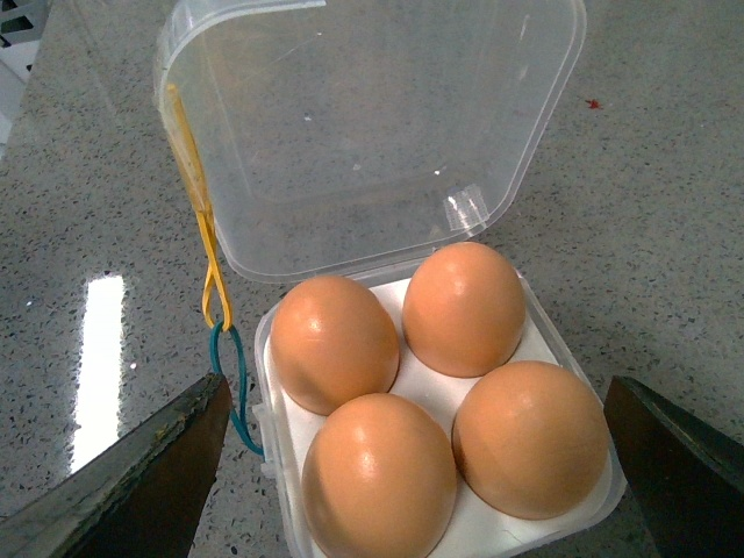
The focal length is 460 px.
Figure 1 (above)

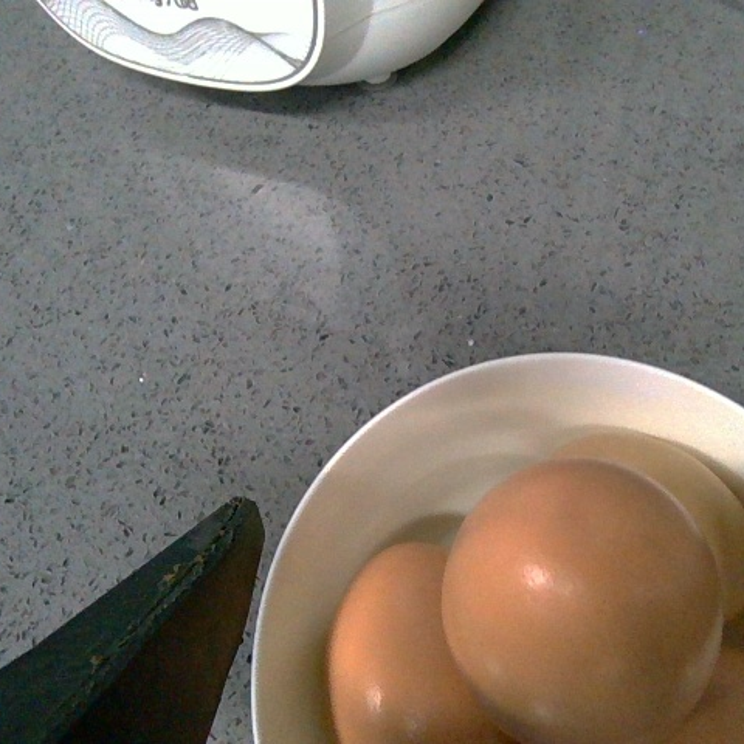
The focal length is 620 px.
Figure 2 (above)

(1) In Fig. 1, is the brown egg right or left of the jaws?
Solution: right
